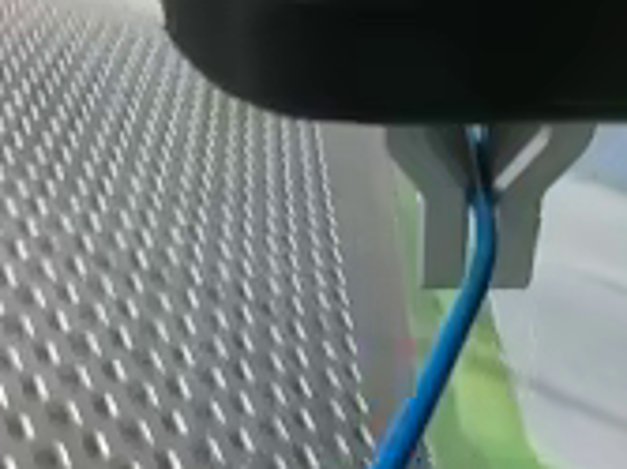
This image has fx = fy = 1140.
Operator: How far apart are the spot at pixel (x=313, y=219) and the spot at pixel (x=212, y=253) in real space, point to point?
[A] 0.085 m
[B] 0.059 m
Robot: A
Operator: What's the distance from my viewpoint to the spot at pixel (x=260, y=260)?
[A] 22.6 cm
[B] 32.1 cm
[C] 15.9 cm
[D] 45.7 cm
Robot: D
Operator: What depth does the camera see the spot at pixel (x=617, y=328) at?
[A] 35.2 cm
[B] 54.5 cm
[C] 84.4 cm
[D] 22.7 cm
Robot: B
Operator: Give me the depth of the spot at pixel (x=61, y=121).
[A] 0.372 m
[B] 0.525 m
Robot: B
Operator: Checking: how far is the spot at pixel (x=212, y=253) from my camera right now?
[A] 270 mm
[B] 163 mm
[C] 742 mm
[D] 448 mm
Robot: D
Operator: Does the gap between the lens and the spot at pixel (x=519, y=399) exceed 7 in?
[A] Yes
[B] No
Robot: A
